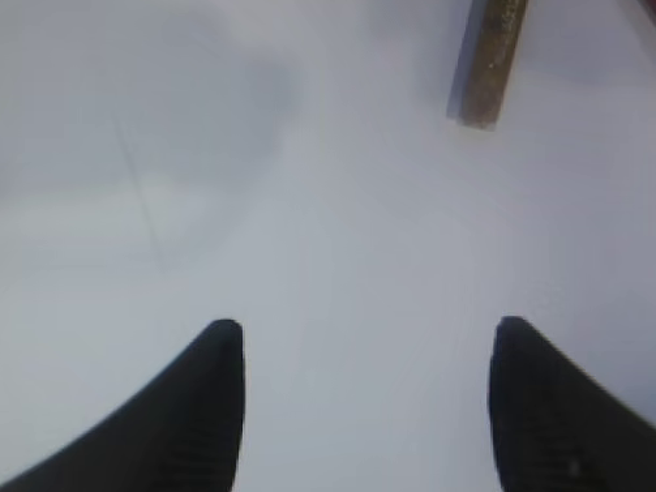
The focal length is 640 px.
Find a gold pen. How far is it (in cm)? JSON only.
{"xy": [502, 13], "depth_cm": 22.0}
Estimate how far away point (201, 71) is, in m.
0.22
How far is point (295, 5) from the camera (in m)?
0.22
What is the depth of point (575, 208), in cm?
24.9
